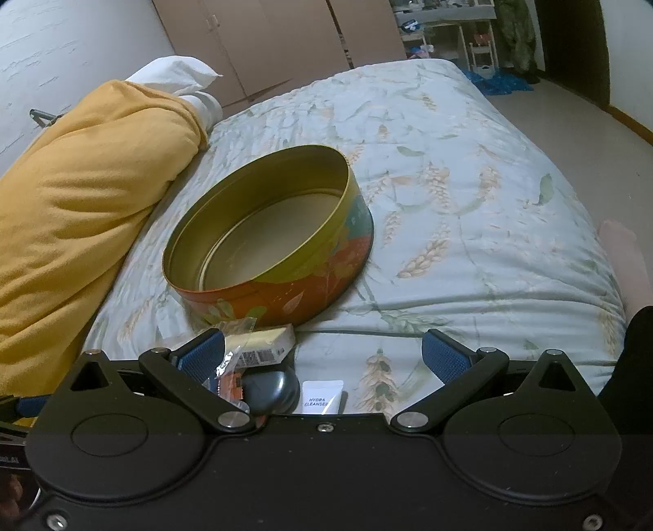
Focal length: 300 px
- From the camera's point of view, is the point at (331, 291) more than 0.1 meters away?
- yes
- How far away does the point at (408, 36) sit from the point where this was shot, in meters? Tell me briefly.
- About 1.68 meters.
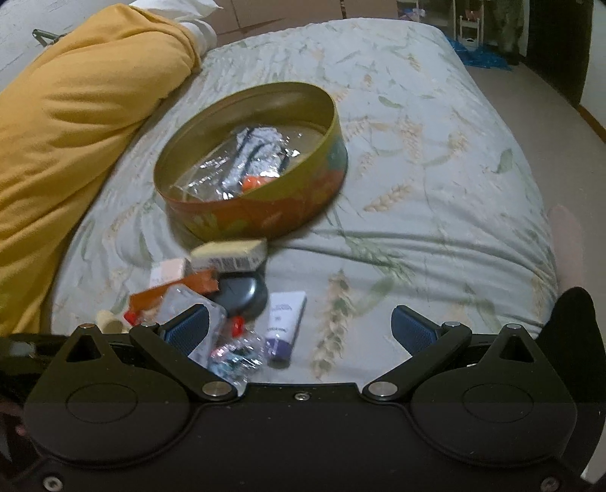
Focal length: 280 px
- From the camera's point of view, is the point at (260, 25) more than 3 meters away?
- no
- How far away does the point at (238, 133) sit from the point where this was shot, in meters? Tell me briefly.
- About 0.46 meters.
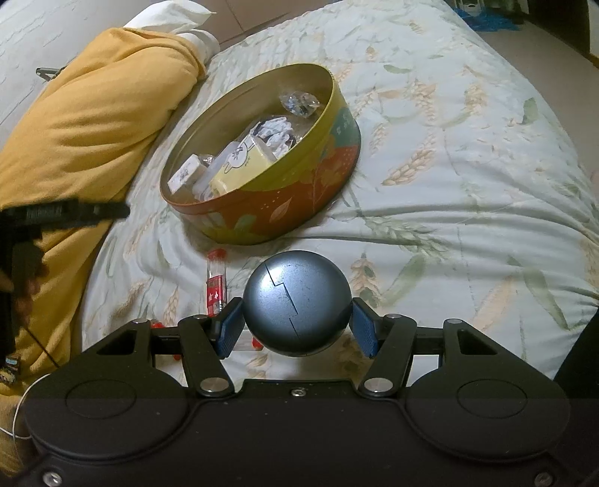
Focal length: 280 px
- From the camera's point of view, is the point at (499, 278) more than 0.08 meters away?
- yes
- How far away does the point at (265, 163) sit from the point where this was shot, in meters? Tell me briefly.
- About 0.25 meters.
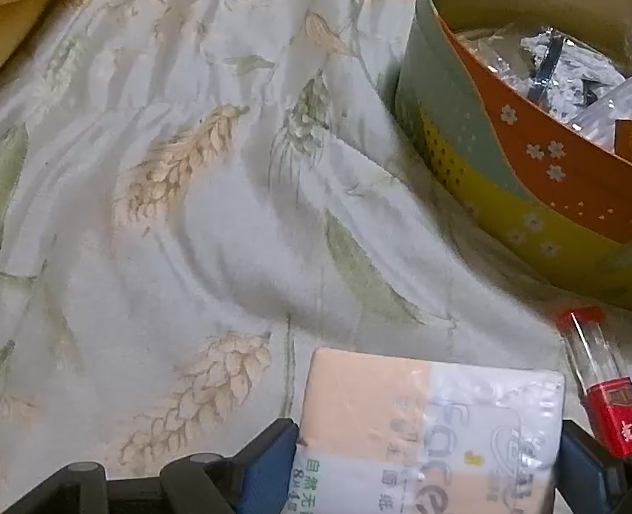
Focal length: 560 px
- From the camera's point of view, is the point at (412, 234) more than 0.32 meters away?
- no
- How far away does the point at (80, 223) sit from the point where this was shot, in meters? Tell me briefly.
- About 0.23 meters.
